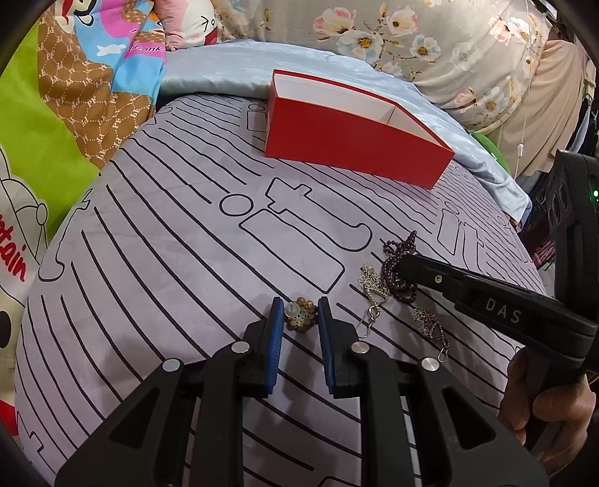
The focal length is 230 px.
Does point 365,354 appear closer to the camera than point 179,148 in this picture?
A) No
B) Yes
B) Yes
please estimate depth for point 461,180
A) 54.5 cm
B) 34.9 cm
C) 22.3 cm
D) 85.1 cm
B) 34.9 cm
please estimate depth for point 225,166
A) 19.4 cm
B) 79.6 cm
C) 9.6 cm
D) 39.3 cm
A) 19.4 cm
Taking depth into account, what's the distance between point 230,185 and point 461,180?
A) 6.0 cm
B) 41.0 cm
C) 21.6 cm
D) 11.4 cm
B) 41.0 cm
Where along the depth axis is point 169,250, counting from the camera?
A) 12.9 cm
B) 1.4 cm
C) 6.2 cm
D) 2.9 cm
A) 12.9 cm
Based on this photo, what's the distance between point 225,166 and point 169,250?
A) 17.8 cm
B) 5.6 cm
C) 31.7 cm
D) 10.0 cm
D) 10.0 cm
